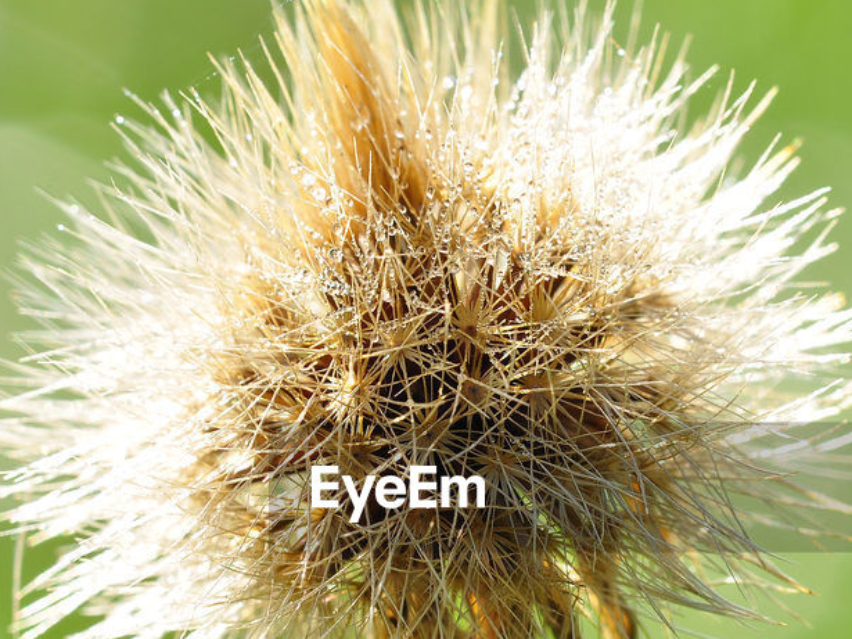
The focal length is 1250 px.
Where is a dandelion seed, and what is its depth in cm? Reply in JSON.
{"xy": [399, 355], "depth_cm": 4.3}
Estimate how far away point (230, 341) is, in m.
0.04
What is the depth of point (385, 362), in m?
0.04
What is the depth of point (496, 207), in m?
0.04
